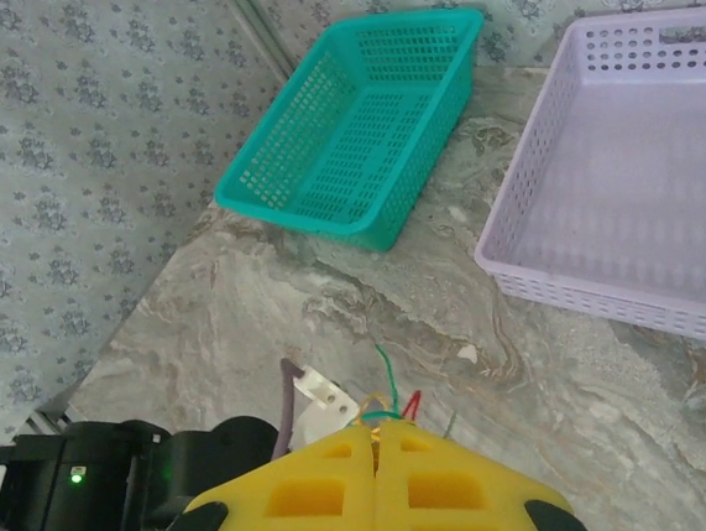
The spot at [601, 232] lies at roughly 0.485 metres from the camera.
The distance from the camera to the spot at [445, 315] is 0.521 metres.
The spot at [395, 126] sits 0.707 metres from the camera.
